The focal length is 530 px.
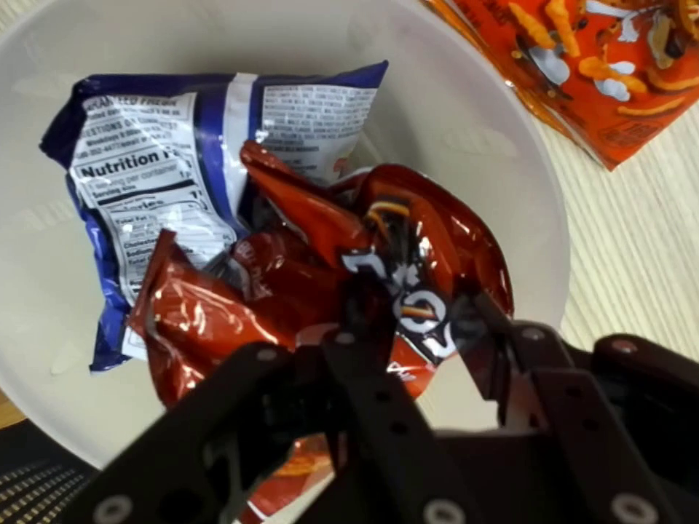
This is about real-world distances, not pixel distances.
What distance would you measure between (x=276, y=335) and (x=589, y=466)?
0.09 metres

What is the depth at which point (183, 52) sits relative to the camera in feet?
0.68

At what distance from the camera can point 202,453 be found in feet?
0.29

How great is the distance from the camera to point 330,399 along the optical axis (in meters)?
0.11

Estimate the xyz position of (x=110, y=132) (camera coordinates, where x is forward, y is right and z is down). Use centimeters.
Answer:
(17.6, -8.2, -4.5)

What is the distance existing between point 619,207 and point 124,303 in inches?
8.47

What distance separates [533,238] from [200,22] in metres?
0.15

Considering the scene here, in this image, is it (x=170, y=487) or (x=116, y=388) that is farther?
(x=116, y=388)

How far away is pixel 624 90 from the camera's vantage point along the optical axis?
18.4 cm

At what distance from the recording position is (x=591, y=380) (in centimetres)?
10.1

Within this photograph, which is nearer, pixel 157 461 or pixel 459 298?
pixel 157 461

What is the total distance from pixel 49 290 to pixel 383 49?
16.6 centimetres

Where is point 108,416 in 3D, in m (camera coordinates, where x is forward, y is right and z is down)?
(0.220, -0.103, 0.066)

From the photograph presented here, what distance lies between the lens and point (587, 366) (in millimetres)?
123

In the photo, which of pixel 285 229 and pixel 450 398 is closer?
pixel 285 229

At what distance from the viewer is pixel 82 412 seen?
0.702 feet

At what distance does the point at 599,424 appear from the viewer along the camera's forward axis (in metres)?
0.09
